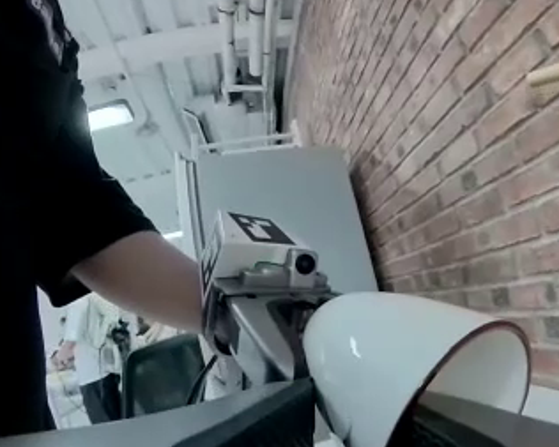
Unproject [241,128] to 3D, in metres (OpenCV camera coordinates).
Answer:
(-0.357, -0.860, 2.438)

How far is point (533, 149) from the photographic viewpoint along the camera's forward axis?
28.3cm

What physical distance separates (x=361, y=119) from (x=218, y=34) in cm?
141.2

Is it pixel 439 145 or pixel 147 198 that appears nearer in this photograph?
pixel 439 145

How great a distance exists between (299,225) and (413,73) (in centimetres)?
51.9

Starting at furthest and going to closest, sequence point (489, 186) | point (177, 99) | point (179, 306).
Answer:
point (177, 99) → point (489, 186) → point (179, 306)

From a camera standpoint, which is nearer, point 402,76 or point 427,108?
point 427,108

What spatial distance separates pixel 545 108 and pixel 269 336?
44.9 centimetres

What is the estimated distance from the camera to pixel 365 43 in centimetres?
74.2

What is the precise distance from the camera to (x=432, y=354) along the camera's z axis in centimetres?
7.1

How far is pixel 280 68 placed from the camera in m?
2.067

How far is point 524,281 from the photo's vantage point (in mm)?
320

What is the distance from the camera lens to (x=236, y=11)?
1360 mm

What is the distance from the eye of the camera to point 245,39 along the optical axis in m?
1.645

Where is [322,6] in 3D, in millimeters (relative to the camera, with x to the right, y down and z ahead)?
(145, -976, 1038)

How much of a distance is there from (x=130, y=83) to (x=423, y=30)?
2177 millimetres

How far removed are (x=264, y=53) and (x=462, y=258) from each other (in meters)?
1.701

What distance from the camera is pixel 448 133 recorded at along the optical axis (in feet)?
1.539

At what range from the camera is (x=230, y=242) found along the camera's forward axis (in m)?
0.201

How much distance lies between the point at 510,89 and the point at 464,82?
0.109 metres

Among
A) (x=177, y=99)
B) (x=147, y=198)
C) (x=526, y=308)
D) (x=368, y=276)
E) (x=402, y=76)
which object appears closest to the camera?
(x=526, y=308)

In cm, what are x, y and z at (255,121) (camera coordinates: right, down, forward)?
(-22.8, -90.6, 237.7)

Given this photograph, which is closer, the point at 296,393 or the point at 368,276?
the point at 296,393
